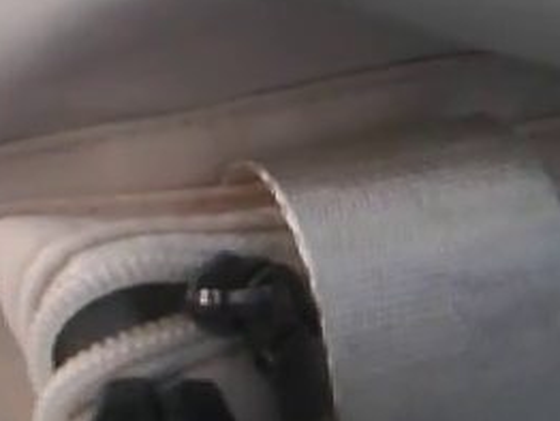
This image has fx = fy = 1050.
the white strap near 449,353 camera depth ... 4.4 inches
the spot at pixel 201,372 camera depth ... 4.4 inches
the spot at pixel 477,122 camera depth ... 5.1 inches
